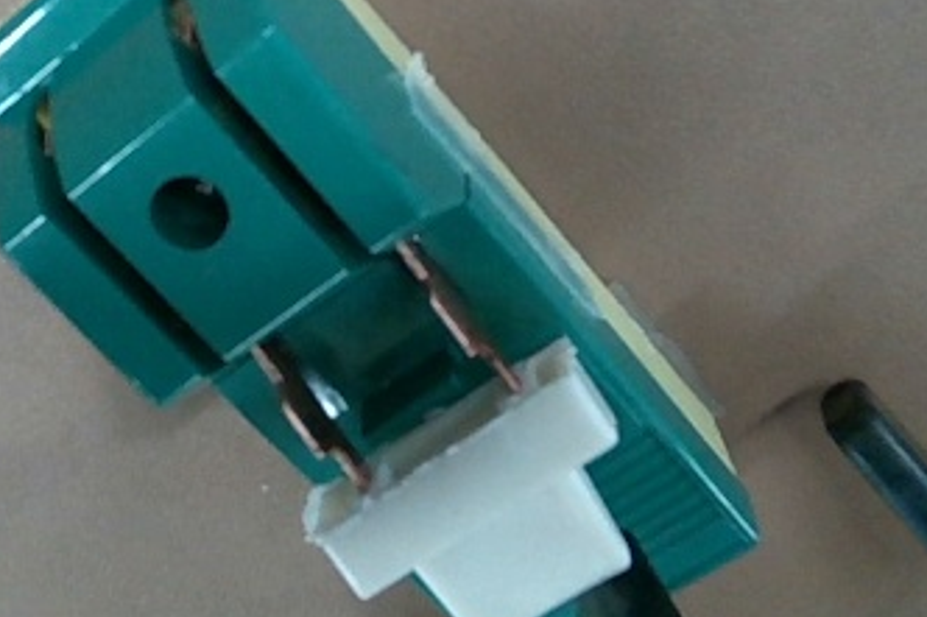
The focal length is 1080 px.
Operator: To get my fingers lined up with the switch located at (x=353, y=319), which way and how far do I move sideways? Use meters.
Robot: 0.013 m right.
